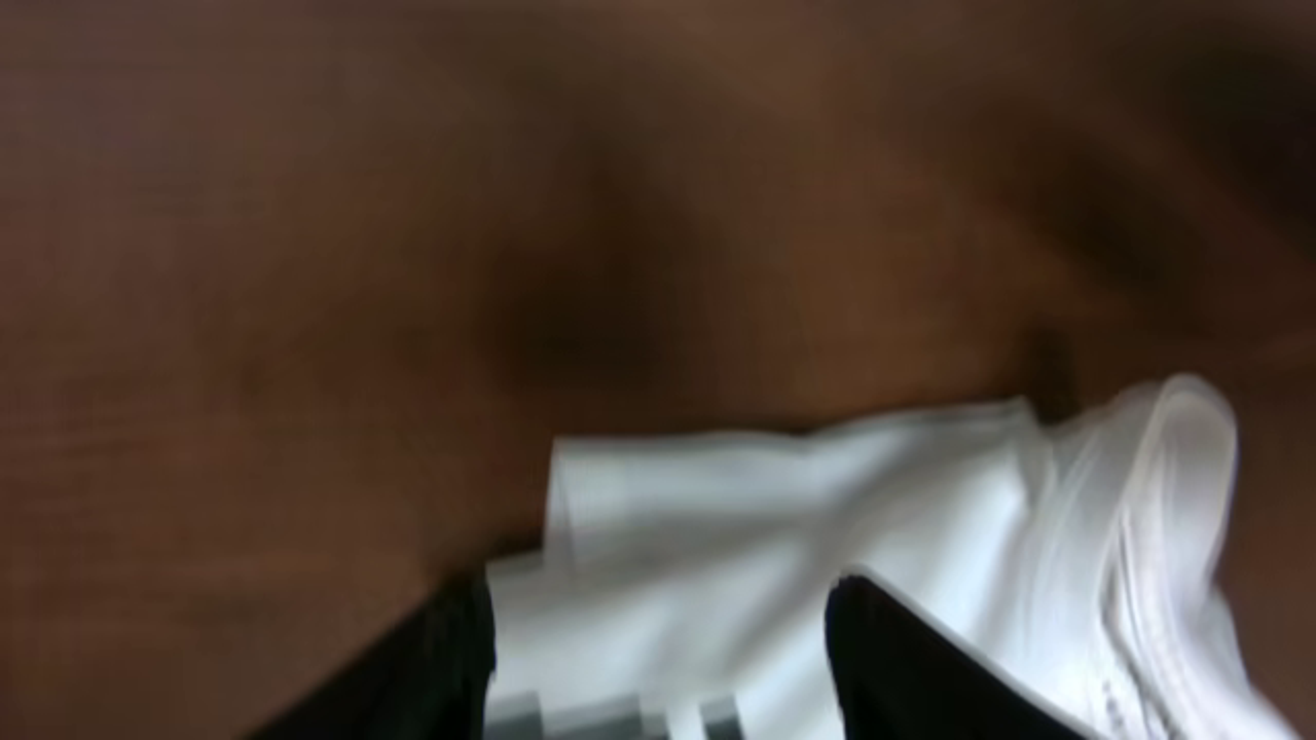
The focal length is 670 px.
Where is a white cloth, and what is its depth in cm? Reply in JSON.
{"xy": [714, 527], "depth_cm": 21.7}
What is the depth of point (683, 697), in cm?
19.8
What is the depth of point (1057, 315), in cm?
25.1
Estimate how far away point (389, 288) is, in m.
0.22
